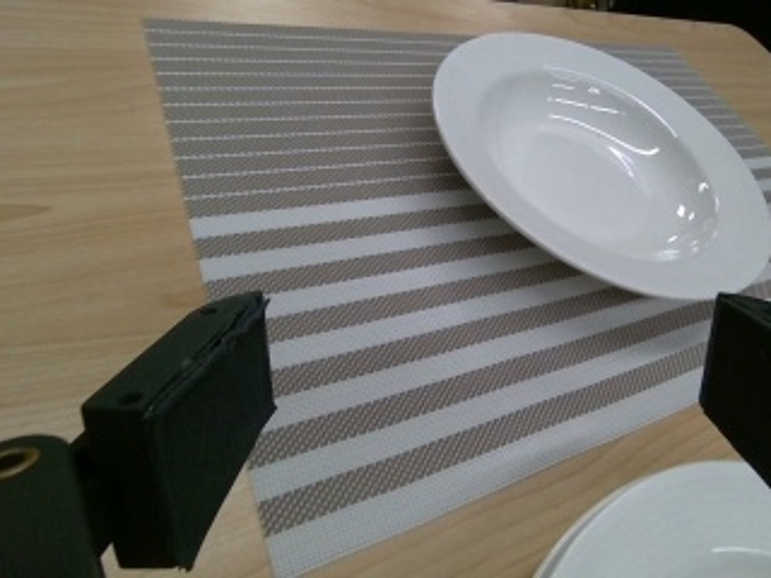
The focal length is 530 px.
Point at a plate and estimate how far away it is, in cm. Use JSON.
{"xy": [584, 150], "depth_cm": 33.9}
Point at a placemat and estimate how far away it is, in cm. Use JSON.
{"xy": [468, 362], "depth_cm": 22.9}
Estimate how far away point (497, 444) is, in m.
0.211
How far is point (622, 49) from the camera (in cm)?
46.5
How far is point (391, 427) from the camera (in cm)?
20.1
